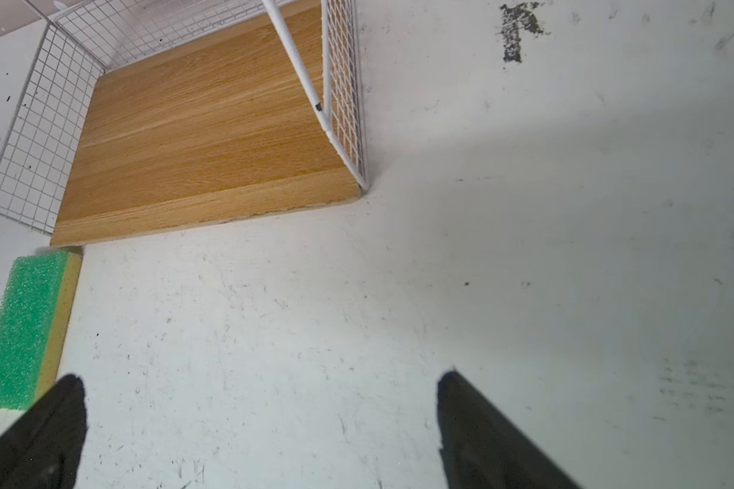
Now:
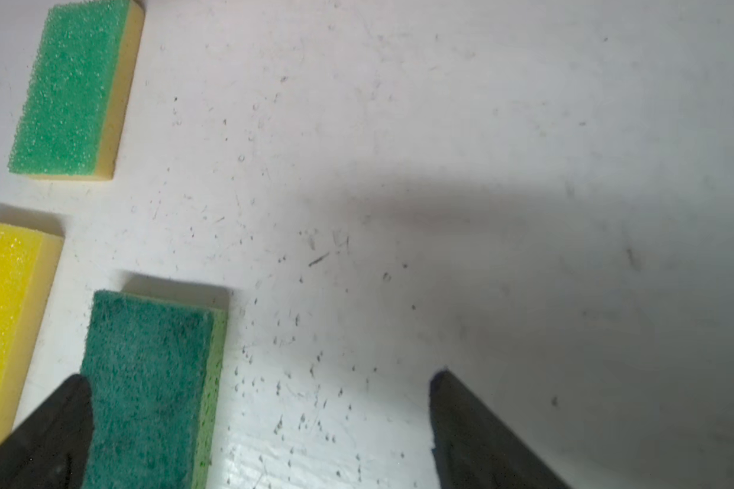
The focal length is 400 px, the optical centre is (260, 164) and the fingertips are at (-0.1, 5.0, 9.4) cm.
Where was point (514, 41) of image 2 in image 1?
[311, 295]
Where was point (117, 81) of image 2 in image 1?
[55, 322]
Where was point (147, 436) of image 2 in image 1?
out of view
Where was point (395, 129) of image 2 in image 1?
[237, 368]
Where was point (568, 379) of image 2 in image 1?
out of view
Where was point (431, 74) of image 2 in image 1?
[260, 321]
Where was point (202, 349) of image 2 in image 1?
out of view
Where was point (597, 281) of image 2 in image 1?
out of view
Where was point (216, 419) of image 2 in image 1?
out of view
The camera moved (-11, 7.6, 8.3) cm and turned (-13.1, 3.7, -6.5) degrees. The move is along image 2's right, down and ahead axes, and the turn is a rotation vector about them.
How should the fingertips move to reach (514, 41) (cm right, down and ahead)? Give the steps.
In image 1: (311, 295)
Lens distortion: small
With the camera's turn undone = (311, 295) rotated by (13.1, -3.7, 6.5) degrees = (274, 202)
Disparity in x = 274 - 514 = -240 px
Pixels from centre = 274 - 260 = 14 px
Depth = (focal length · move right - pixels from centre · move ahead) / disparity = (400 · (-11) - 14 · 8.3) / (-240) = (-4400 - 116.2) / (-240) = -4516.2 / (-240) = 18.8 cm
Right of the camera ≈ 12.0 cm
Down from the camera ≈ -5.5 cm
Offset = (right, down, depth) - fingertips = (12.0, -5.5, 18.8) - (-0.1, 5.0, 9.4) = (12.1, -10.5, 9.4) cm
Would closing now pinch that exact spot? no
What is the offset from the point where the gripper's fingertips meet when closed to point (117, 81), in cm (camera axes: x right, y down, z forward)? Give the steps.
In image 1: (55, 322)
Lens distortion: small, but non-square pixels can throw off triangulation
Depth by eye ≈ 25.5 cm
Right of the camera ≈ -9.1 cm
Down from the camera ≈ -5.0 cm
Offset = (right, down, depth) - fingertips = (-9.1, -5.0, 25.5) - (-0.1, 5.0, 9.4) = (-9.0, -10.0, 16.1) cm
Would closing now pinch that exact spot? no
